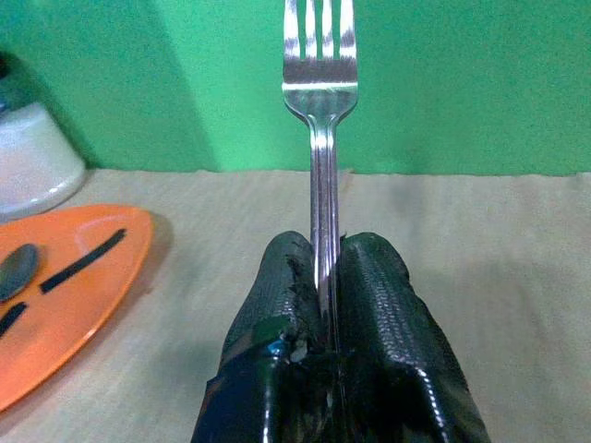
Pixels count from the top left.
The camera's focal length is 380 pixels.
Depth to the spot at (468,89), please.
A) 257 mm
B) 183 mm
A) 257 mm
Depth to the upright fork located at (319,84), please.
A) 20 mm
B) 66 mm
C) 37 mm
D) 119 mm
D) 119 mm
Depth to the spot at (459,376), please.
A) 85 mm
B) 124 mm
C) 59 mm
C) 59 mm
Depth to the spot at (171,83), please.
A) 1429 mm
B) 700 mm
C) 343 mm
C) 343 mm
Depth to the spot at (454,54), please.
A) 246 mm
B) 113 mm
A) 246 mm
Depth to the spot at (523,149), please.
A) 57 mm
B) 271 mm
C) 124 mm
B) 271 mm
